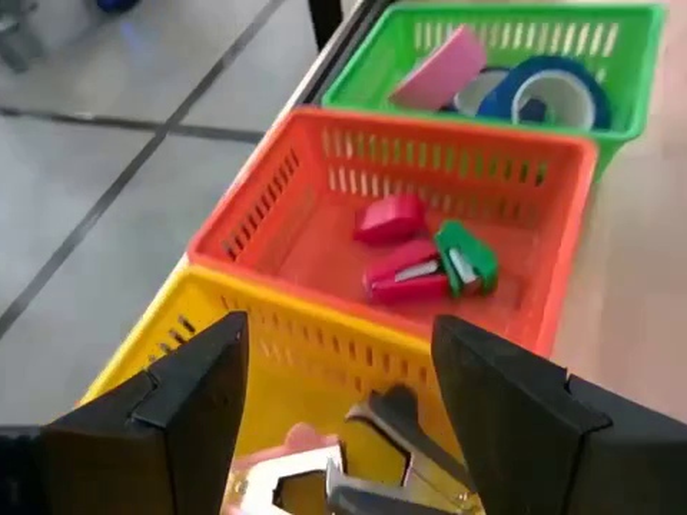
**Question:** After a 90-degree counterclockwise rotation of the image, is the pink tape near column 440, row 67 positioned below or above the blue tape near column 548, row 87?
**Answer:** below

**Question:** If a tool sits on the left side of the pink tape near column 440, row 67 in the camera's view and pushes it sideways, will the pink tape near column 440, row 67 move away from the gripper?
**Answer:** yes

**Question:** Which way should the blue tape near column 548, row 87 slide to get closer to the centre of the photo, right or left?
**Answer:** left

